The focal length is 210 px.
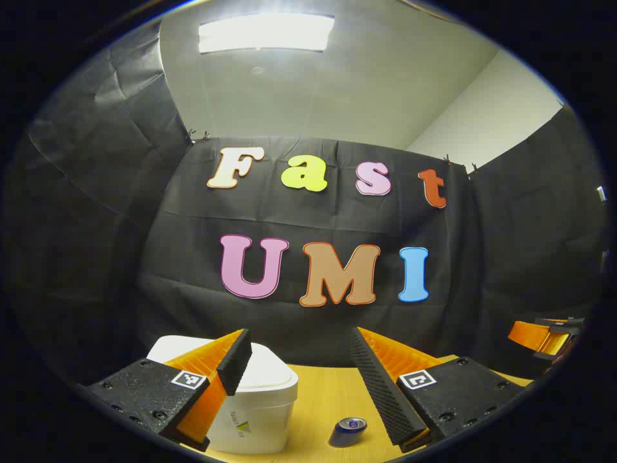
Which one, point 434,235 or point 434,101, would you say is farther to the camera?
point 434,101

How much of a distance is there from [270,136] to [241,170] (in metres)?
0.359

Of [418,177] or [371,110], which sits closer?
[418,177]

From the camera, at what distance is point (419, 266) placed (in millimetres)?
786

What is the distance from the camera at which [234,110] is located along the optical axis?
1.873 m

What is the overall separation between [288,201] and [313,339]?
2.317 ft

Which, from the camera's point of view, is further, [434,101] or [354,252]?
[434,101]

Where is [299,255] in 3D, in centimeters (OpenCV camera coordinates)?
(-3.8, 11.3, 82.6)

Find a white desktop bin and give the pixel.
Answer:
(255, 402)

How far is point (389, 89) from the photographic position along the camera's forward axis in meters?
1.538

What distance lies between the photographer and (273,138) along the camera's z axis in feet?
3.635

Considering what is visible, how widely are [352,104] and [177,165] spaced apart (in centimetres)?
189.4

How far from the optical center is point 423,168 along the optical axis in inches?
38.58

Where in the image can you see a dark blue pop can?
(348,431)

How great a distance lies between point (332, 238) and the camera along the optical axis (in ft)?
2.801

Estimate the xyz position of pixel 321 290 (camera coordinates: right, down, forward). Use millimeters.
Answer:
(51, 269, 786)

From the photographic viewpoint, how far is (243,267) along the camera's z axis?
0.805 m

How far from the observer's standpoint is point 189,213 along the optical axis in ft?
2.864

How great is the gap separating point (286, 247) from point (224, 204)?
389mm
